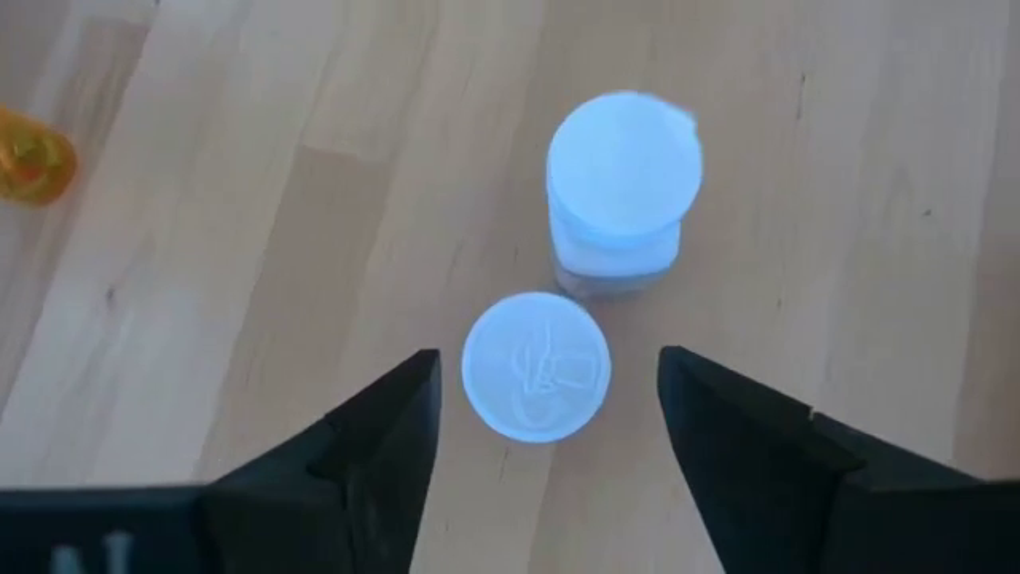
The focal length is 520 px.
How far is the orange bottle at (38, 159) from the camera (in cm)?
23.1
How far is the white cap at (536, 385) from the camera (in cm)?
12.8
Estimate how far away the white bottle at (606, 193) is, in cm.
12.6
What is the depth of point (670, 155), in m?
0.127
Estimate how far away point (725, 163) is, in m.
0.209
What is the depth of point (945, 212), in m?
0.197
